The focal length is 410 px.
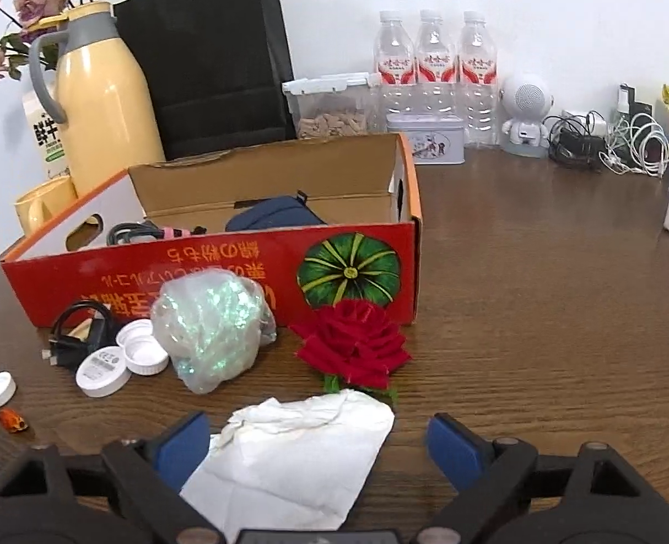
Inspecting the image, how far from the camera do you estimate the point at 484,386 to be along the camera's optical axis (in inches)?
7.97

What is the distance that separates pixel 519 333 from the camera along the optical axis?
235 mm

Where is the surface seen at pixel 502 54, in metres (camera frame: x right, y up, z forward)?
(0.272, 0.361, 0.562)

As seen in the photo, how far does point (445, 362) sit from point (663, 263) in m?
0.260

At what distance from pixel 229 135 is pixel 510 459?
0.589 m

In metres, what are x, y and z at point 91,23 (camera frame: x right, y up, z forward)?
(-0.311, 0.340, 0.396)

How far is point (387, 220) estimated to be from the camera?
0.389 metres

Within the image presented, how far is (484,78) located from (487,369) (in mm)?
499

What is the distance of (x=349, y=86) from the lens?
0.498 meters

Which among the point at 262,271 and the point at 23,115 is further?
the point at 23,115

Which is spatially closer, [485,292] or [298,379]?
[298,379]

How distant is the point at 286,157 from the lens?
0.431 meters

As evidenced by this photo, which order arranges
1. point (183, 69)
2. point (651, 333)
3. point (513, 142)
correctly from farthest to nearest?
point (513, 142) → point (183, 69) → point (651, 333)

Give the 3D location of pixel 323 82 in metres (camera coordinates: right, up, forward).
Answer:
(-0.012, 0.249, 0.497)

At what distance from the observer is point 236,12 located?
1.567ft

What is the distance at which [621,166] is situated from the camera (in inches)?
20.54

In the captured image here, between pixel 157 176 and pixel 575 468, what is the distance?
492mm

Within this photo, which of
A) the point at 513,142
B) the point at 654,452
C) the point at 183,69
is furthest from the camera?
the point at 513,142

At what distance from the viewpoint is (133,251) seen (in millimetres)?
238

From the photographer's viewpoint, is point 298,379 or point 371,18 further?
point 371,18

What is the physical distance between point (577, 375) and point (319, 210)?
0.300m

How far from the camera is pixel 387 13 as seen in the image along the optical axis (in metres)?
0.535

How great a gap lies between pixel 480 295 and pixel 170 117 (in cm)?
53.2
